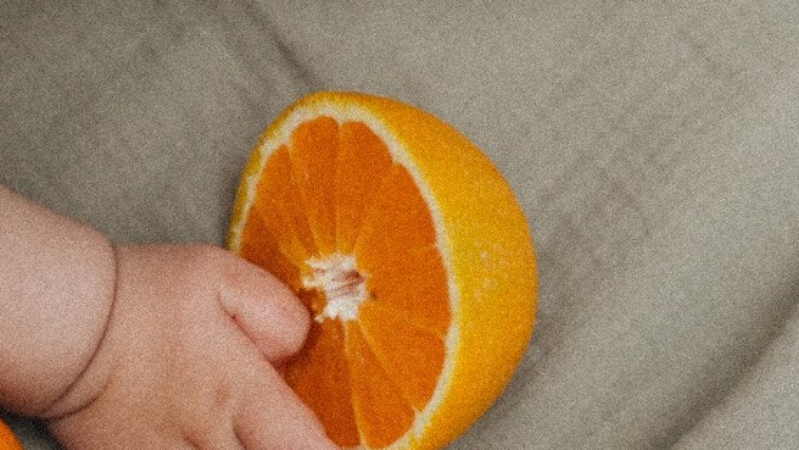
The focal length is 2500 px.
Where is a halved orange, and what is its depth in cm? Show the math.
Position in the image: (387, 270)
Endpoints: (328, 90), (447, 440)
Span in the image = √((447 - 328)² + (440 - 90)²) = 370 px
Actual span ≈ 7.1 cm
Depth = focal length · actual span / span in the image = 2500 · 7.1 / 370 = 48.0 cm
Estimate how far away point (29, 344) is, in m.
0.484
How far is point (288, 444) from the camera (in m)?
0.494
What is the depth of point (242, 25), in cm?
53.0
